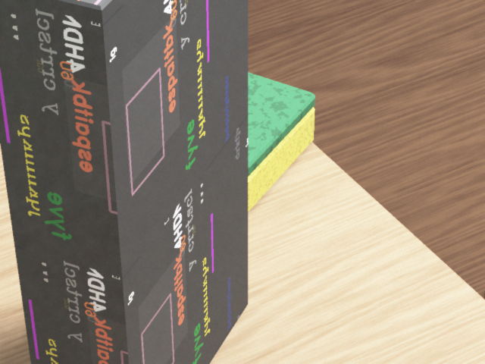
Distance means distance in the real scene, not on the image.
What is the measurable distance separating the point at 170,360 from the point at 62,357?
0.040m

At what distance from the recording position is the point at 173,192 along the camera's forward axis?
1.389 ft

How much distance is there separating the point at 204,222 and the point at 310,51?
1426mm

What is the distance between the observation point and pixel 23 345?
1.664 ft

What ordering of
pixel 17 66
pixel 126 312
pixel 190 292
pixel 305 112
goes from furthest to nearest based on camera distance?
1. pixel 305 112
2. pixel 190 292
3. pixel 126 312
4. pixel 17 66

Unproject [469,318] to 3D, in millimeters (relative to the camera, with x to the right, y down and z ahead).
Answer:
(86, 51, 518)

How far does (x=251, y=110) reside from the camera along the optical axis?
0.581 m

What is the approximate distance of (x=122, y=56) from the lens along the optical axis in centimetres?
36.4

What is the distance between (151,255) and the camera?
419mm

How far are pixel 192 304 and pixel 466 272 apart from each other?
108.3 centimetres

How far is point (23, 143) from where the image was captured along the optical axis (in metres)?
0.387

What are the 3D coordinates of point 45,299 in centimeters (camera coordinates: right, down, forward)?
(-6.1, 3.6, 42.4)

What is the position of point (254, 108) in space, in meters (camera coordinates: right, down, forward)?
(0.005, -0.031, 0.583)

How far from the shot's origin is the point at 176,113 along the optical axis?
1.341ft

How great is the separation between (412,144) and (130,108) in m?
1.344

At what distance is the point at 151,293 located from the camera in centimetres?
42.8

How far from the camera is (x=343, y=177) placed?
58.6 centimetres

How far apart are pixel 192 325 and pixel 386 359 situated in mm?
78

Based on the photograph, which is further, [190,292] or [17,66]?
[190,292]

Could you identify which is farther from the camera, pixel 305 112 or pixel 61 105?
pixel 305 112

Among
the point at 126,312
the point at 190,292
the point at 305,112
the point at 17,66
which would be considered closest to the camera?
the point at 17,66

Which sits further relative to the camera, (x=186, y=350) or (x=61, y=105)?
(x=186, y=350)

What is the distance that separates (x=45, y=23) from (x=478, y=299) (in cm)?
23.7
